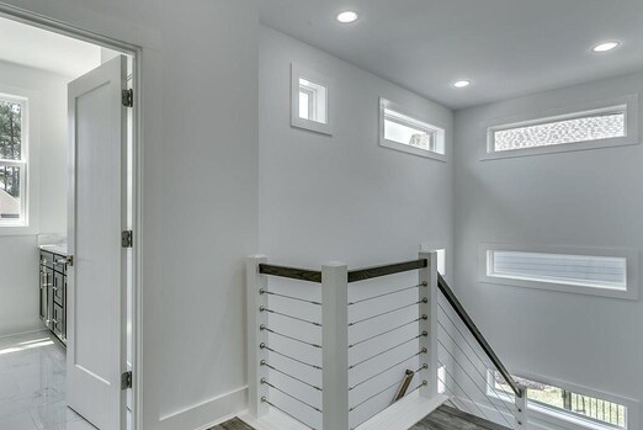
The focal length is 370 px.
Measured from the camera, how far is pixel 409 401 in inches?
103

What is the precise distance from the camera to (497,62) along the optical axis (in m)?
3.90

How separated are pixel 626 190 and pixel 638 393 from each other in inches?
86.7

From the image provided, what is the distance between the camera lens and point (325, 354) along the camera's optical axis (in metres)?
1.95

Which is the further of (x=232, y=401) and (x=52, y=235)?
(x=52, y=235)

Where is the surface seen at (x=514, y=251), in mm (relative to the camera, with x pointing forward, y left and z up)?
(5076, -2583, -500)

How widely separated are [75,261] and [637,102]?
18.2ft

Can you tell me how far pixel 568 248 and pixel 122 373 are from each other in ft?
15.9

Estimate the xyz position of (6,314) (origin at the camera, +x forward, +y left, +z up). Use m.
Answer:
(3.77, 3.32, -1.05)

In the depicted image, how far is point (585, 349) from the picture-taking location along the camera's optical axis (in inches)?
174

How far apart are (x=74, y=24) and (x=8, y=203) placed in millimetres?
3229

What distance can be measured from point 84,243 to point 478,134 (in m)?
5.02

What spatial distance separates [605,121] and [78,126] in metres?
5.36

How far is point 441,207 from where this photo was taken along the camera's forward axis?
535 centimetres

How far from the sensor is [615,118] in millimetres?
4417

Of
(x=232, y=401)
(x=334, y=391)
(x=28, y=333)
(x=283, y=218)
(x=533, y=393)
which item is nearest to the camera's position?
(x=334, y=391)

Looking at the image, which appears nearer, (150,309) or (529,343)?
(150,309)

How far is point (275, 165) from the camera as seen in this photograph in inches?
124

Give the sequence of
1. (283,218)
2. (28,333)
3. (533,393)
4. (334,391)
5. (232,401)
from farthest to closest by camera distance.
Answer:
(533,393) → (28,333) → (283,218) → (232,401) → (334,391)

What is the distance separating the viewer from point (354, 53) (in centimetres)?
367

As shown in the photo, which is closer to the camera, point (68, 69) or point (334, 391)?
point (334, 391)

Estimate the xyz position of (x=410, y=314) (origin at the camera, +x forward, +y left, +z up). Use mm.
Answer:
(4552, -1083, -1221)

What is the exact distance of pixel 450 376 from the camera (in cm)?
507
